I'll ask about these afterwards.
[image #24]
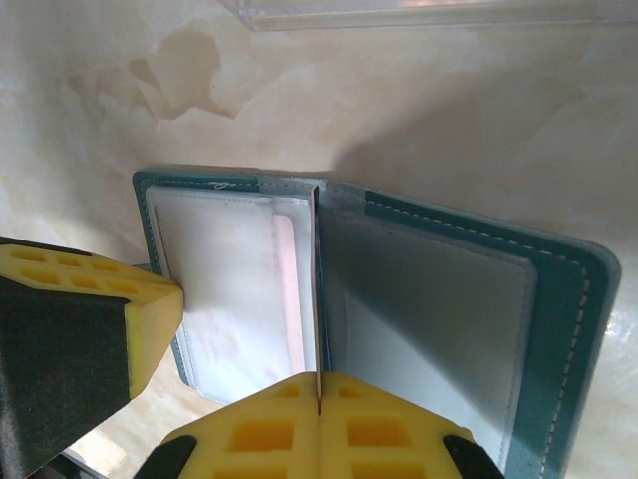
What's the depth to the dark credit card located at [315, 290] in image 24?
Roughly 12.3 centimeters.

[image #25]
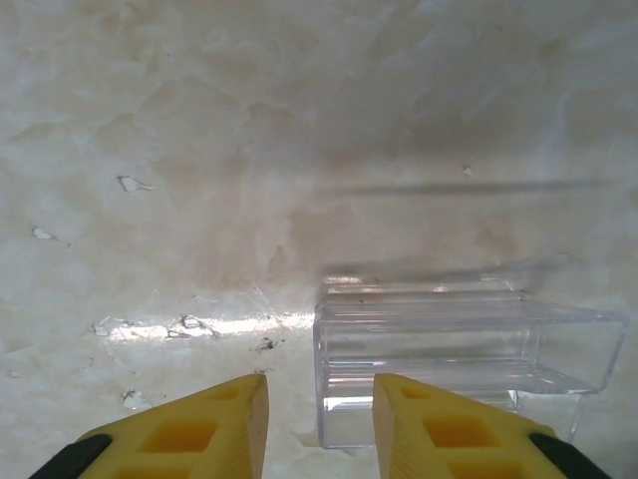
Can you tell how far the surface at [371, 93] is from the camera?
Roughly 16.8 centimeters.

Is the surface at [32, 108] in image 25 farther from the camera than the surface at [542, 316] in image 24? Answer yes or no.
Yes.

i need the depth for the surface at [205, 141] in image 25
Roughly 17.4 centimeters.

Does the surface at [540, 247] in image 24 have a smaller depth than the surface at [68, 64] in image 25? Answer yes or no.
Yes.

